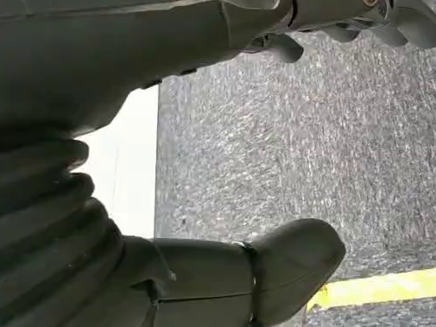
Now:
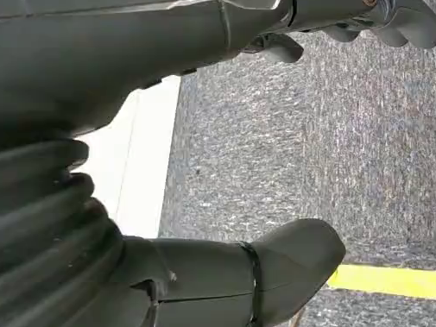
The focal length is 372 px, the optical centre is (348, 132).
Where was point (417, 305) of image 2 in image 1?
[404, 307]
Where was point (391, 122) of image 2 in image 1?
[355, 140]
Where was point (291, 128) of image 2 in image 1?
[266, 163]
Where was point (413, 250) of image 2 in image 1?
[392, 255]
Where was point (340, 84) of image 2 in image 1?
[305, 113]
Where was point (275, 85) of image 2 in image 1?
[246, 125]
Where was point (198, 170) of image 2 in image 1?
[184, 219]
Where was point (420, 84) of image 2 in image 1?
[374, 101]
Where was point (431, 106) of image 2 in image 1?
[387, 118]
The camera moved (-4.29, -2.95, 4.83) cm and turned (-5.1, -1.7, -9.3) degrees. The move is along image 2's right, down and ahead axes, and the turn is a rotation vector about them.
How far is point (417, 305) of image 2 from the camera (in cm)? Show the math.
Same point in image 1: (404, 307)
Lens distortion: small
Corrected for the turn = (404, 307) rotated by (5.1, 1.7, 9.3) degrees = (388, 276)
Shift in x = 388 − 417 = -29 px
Pixels from centre = 388 − 348 = 40 px
Depth = (focal length × move right − pixels from centre × move ahead) / shift = (372 × (-4.29) − 40 × 4.83) / (-29) = (-1595.88 − 193.2) / (-29) = -1789.08 / (-29) = 61.7 cm
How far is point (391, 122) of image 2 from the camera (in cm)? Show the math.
Same point in image 1: (355, 140)
Lens distortion: small
Corrected for the turn = (355, 140) rotated by (5.1, 1.7, 9.3) degrees = (367, 109)
Shift in x = 367 − 391 = -24 px
Pixels from centre = 367 − 348 = 19 px
Depth = (focal length × move right − pixels from centre × move ahead) / shift = (372 × (-4.29) − 19 × 4.83) / (-24) = (-1595.88 − 91.77) / (-24) = -1687.65 / (-24) = 70.3 cm
